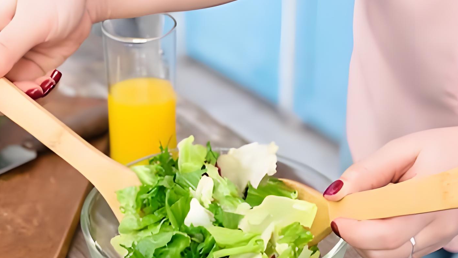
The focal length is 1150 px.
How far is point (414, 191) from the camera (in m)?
0.76
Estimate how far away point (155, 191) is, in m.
0.85
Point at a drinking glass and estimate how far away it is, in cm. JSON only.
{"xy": [141, 84], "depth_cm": 112.9}
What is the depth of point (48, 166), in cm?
109.1
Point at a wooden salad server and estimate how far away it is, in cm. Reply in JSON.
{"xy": [14, 103], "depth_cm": 89.6}
